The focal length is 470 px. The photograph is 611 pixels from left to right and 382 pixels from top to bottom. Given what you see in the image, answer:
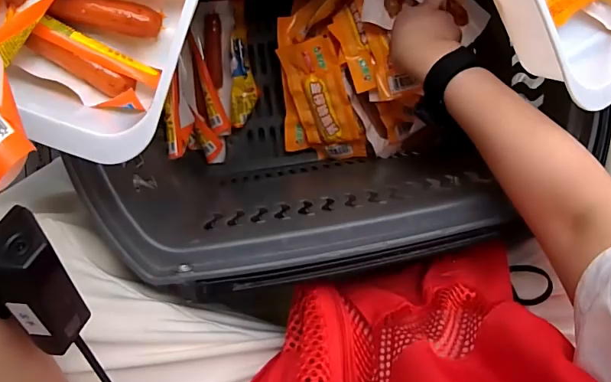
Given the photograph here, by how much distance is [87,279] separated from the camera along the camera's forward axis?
34.0 centimetres

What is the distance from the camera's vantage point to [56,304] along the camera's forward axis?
0.171 metres

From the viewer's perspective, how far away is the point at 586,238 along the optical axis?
0.881 ft

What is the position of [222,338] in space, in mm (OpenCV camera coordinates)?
(-66, 120, 364)

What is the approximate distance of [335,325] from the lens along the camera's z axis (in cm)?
34.6

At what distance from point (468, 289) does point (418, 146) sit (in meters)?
0.334

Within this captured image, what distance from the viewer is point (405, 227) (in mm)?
376

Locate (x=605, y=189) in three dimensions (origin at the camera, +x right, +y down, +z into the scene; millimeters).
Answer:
(200, 5, 270)

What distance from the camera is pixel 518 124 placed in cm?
32.8

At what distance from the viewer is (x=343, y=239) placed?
0.371m

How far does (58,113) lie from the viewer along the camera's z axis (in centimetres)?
30.3

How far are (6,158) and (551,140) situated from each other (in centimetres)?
32.8

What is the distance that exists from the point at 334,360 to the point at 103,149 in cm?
20.7

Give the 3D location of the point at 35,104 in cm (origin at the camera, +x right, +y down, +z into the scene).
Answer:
(-19.9, -5.7, 30.0)

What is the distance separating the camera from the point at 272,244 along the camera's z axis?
371mm
